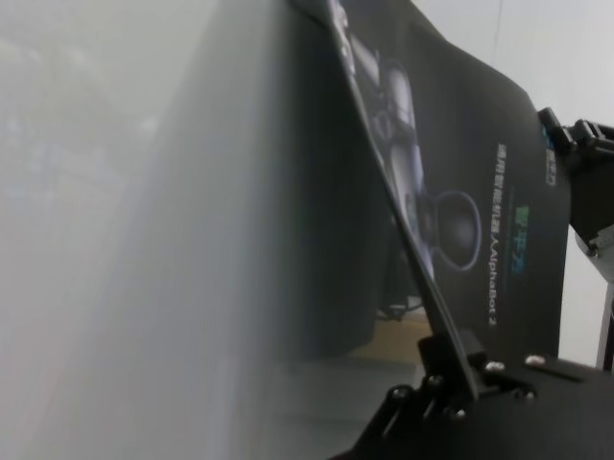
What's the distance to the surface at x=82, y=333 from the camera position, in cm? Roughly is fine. Looks like 23 cm.
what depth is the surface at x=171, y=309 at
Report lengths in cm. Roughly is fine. That's 25 cm.
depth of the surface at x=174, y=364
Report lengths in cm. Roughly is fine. Somewhere near 26 cm.
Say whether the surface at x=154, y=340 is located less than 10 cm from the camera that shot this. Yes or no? No.
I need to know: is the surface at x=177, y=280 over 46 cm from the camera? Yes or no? No.
